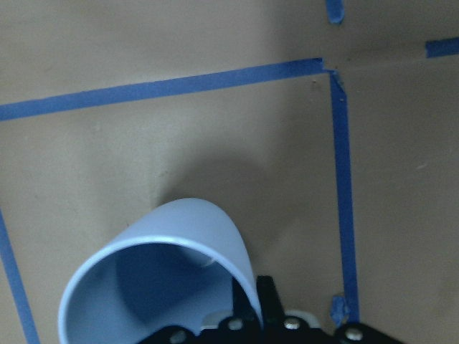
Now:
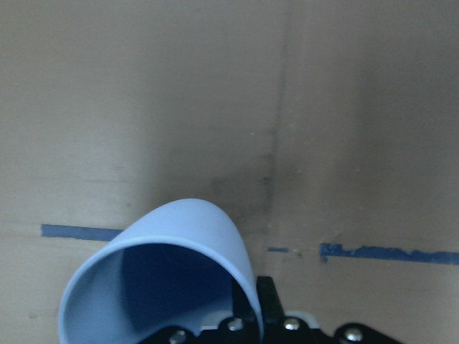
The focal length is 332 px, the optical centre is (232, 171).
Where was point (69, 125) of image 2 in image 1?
out of view
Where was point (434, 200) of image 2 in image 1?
out of view
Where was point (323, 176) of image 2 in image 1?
out of view
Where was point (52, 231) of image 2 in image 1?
[440, 47]
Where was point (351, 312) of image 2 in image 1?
out of view
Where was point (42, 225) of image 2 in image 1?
[427, 42]
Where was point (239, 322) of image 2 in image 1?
on the gripper
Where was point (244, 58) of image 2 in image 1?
out of view
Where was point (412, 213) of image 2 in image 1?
out of view
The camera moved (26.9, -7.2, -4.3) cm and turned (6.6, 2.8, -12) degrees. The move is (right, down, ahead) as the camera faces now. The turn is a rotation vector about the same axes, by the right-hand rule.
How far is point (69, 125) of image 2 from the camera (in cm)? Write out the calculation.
Match in image 1: out of view, so can't triangulate
Depth: about 25.0 cm
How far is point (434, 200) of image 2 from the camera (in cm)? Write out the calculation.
Match in image 1: out of view, so can't triangulate
Depth: about 26.0 cm
